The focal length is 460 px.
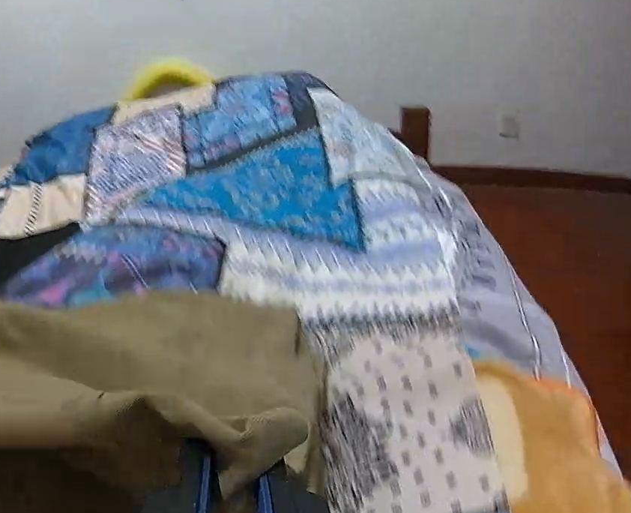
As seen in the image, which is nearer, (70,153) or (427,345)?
(427,345)

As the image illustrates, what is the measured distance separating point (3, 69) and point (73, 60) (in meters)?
0.293

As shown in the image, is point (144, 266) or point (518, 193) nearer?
point (144, 266)

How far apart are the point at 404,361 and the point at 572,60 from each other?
5.993 ft

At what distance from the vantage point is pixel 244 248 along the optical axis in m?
0.464

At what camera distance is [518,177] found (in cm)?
184.3

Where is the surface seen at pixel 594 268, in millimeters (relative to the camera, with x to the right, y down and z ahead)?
(978, -9, 1406)

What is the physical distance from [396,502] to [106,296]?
0.294 meters

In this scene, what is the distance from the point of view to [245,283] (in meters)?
0.434

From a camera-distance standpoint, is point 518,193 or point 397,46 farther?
point 518,193

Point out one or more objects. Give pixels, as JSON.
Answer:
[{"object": "pants", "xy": [53, 371]}]

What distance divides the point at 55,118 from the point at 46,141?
91.2cm

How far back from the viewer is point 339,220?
1.797 ft

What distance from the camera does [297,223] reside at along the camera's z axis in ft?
1.691

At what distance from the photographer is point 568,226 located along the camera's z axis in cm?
161.7

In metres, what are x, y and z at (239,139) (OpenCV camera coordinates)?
(-0.117, -0.193, 0.733)

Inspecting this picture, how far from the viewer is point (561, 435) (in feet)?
0.972

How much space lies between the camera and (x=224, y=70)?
152.3cm
